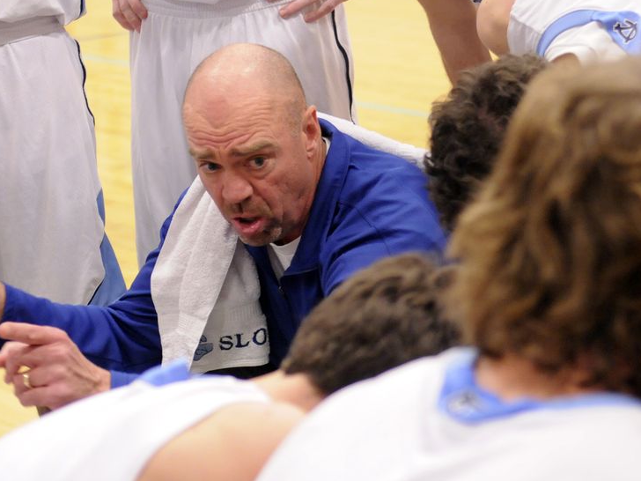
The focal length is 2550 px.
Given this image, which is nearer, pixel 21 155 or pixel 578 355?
pixel 578 355

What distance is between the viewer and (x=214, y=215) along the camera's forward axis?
4.57 metres

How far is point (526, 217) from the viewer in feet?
6.11

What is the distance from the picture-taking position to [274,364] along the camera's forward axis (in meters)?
4.60

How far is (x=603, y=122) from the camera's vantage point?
1.80 m

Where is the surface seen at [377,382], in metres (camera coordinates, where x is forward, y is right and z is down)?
(2.06, 0.05, 0.11)

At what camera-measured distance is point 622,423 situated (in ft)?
5.84

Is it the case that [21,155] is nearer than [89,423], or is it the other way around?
[89,423]

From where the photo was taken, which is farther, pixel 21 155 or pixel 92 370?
pixel 21 155

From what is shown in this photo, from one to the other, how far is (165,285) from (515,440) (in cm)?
281

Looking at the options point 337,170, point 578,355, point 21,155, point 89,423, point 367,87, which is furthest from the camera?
point 367,87

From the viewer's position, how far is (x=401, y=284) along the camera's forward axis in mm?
2589

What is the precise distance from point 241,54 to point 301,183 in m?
0.31

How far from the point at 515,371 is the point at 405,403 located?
0.09 meters

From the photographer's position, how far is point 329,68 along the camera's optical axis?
5968 millimetres

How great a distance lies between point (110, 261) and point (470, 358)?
4.04 meters

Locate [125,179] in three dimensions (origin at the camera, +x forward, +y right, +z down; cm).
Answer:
(1048, -80, -25)

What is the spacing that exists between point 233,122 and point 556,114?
2.55 metres

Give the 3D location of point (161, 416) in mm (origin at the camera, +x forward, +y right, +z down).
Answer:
(2159, -134, 149)

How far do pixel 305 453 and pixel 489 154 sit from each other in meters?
1.70

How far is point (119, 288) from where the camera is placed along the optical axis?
19.8 ft

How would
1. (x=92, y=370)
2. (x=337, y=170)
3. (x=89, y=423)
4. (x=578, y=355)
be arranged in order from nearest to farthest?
(x=578, y=355) < (x=89, y=423) < (x=92, y=370) < (x=337, y=170)

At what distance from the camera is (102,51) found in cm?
1544
